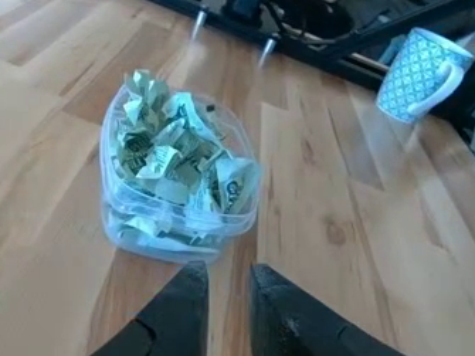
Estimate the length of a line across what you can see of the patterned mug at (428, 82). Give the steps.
Physical size ~ 8.4 cm
Endpoints: (393, 64), (450, 94)
Size in the image = sqrt((450 - 393)**2 + (94 - 64)**2) = 64 px
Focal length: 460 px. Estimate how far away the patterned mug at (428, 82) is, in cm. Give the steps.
Distance from the camera = focal length * physical size / size in the image = 460 * 8.4 / 64 = 60.4 cm
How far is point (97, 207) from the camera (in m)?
0.29
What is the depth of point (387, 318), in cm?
30.2
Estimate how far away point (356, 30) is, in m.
0.68
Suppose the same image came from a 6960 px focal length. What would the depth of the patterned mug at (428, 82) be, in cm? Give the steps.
Distance from the camera = focal length * physical size / size in the image = 6960 * 8.4 / 64 = 913.5 cm
